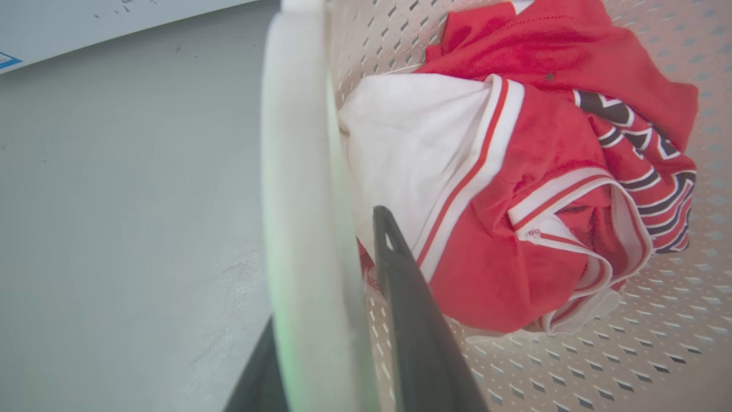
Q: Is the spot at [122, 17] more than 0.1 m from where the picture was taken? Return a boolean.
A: true
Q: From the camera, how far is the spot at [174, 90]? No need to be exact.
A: 28 cm
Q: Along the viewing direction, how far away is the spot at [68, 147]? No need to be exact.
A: 28 cm
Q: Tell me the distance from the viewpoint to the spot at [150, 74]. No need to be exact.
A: 29 cm
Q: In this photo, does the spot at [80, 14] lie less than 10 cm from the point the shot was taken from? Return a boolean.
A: false
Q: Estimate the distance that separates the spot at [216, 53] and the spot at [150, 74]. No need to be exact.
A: 7 cm
